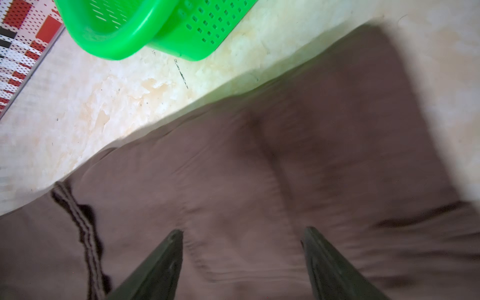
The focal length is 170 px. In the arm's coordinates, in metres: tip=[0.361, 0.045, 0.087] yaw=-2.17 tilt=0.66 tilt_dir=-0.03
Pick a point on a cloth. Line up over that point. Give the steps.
Cloth: pixel (315, 150)
Going straight down, the gripper lands at: (267, 214)
Offset right in the image ≈ 0.040 m
Offset up in the image ≈ 0.053 m
Image right, in the arm's axes = (cos(yaw), sin(yaw)) = (cos(-2.17), sin(-2.17)) = (-0.564, -0.826)
Image up, in the arm's axes = (-sin(yaw), cos(yaw)) = (0.826, -0.564)
Move = offset right × image right + offset up × image up = 0.040 × (-0.564, -0.826) + 0.053 × (0.826, -0.564) = (0.021, -0.063) m
Target = tip + move = (0.361, 0.045) + (0.021, -0.063) = (0.382, -0.018) m
Length of the move = √(0.021² + (-0.063)²) = 0.066 m
Lined up before the move (within 0.02 m)? 0.066 ≥ 0.02, so no
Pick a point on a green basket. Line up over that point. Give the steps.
Green basket: pixel (182, 27)
Going straight down, the gripper lands at: (267, 214)
Offset right in the image ≈ -0.056 m
Offset up in the image ≈ 0.144 m
Image right, in the arm's axes = (cos(yaw), sin(yaw)) = (cos(-2.17), sin(-2.17)) = (-0.564, -0.826)
Image up, in the arm's axes = (-sin(yaw), cos(yaw)) = (0.826, -0.564)
Move = offset right × image right + offset up × image up = -0.056 × (-0.564, -0.826) + 0.144 × (0.826, -0.564) = (0.151, -0.035) m
Target = tip + move = (0.361, 0.045) + (0.151, -0.035) = (0.512, 0.010) m
Length of the move = √(0.151² + (-0.035)²) = 0.155 m
Lined up before the move (within 0.02 m)? 0.155 ≥ 0.02, so no
